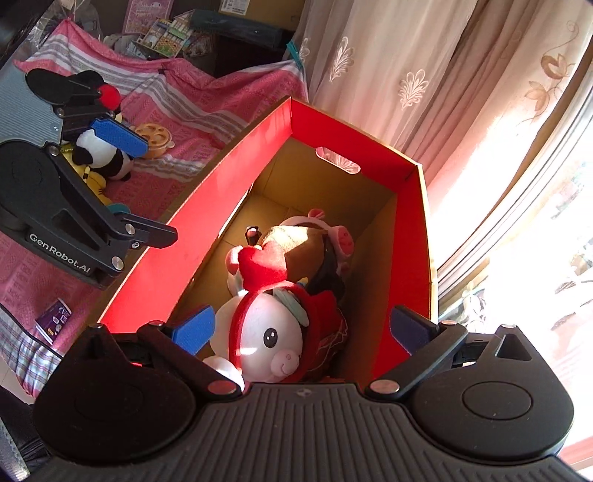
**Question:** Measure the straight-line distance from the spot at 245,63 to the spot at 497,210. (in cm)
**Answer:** Roughly 84.6 cm in a straight line.

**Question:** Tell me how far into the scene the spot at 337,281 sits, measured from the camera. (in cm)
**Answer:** Its depth is about 42.1 cm.

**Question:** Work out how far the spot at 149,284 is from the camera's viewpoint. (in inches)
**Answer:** The camera is 7.4 in from the spot at 149,284.

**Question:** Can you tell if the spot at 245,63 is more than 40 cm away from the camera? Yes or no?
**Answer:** yes

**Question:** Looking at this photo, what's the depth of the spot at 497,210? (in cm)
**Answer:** Estimated at 66.5 cm.

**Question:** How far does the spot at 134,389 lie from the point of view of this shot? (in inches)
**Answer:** Approximately 1.9 in.

